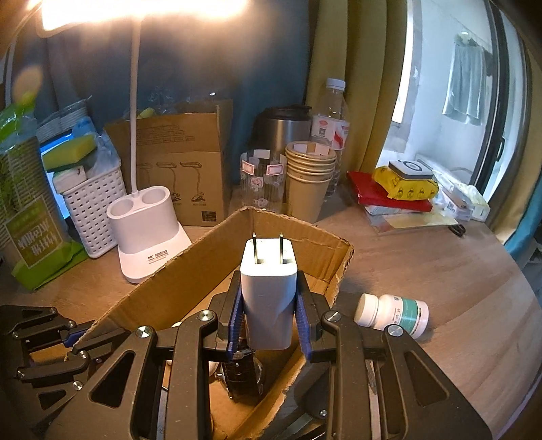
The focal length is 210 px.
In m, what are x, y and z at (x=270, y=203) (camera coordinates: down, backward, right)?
(-0.024, -0.286, 0.003)

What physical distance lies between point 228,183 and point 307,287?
253mm

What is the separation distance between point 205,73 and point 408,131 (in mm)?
2255

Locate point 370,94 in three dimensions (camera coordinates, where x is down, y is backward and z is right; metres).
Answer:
(-0.235, -0.302, 0.189)

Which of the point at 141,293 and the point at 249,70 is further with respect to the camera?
the point at 249,70

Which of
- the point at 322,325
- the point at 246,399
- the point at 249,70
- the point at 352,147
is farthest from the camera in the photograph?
the point at 352,147

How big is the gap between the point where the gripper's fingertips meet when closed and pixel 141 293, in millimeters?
104

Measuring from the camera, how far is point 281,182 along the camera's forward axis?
0.901ft

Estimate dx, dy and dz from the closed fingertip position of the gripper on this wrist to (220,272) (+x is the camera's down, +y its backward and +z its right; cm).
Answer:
(2.0, -9.2, -5.3)

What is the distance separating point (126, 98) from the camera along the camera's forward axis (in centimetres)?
27.0

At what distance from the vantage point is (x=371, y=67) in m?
0.263

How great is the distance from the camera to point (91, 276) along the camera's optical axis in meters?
0.205

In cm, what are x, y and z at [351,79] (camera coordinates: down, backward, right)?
(-25.3, -28.9, 14.9)

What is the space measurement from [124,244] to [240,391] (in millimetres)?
223

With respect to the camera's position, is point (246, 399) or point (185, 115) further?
point (185, 115)

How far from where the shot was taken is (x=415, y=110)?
1.546 meters

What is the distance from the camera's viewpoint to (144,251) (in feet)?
0.789

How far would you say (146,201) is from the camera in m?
0.244

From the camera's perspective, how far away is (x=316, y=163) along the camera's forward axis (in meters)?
0.258

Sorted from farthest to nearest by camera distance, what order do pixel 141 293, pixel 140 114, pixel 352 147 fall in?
pixel 352 147 → pixel 140 114 → pixel 141 293

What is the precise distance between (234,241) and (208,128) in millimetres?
129

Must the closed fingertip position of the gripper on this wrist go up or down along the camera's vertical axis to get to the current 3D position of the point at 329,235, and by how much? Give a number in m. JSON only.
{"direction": "up", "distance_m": 0.022}

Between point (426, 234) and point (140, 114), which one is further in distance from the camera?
point (426, 234)

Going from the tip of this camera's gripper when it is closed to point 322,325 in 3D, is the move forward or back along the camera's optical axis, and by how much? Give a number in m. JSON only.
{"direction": "back", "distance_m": 0.051}

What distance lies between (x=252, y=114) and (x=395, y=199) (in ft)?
0.967

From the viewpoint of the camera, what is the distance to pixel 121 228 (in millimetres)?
210

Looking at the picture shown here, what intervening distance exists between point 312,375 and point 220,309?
0.133m
